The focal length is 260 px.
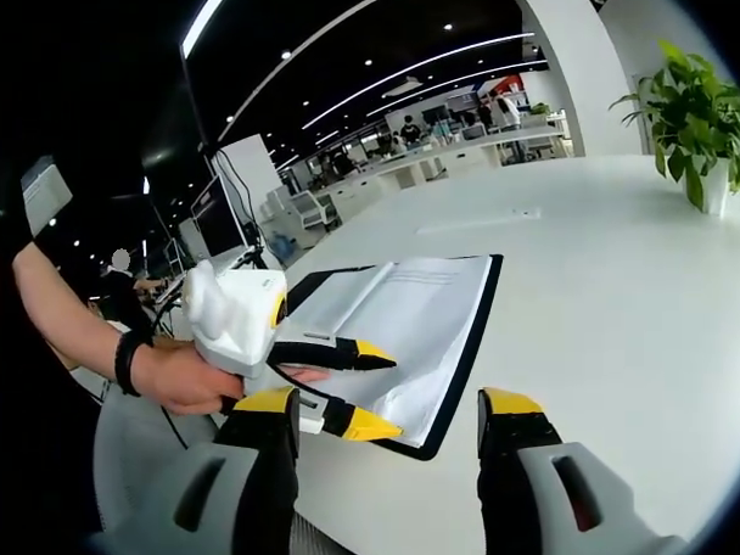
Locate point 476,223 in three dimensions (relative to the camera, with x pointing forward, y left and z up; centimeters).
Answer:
(51.2, -22.8, 11.8)

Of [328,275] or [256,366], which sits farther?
[328,275]

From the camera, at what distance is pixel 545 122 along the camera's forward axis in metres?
2.70

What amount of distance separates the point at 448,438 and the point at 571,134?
123.95 inches

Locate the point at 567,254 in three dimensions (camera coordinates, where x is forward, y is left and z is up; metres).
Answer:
(0.291, -0.285, 0.035)

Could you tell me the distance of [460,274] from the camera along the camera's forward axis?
362 millimetres

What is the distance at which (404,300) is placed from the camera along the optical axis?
0.36 metres

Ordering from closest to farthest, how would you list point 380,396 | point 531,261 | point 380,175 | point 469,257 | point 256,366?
point 256,366 → point 380,396 → point 531,261 → point 469,257 → point 380,175

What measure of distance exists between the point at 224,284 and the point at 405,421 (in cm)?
18.0

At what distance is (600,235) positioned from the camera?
28.3cm

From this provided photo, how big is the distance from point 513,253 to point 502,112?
4.56 meters

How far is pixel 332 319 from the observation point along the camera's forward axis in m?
0.40

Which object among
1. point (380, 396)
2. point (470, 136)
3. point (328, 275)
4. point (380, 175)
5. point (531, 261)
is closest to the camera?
point (380, 396)

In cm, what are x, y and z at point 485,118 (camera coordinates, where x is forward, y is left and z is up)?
(371.7, -206.2, 294.4)

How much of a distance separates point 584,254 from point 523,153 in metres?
4.29

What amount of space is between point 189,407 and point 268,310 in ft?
0.43

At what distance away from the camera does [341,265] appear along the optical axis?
62.8cm

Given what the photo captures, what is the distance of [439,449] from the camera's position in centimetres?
16.8

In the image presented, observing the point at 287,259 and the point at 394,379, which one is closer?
the point at 394,379

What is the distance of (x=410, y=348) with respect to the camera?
0.894 ft

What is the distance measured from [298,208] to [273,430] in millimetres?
3782

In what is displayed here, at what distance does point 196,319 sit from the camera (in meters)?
0.14

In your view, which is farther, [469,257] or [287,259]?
[287,259]
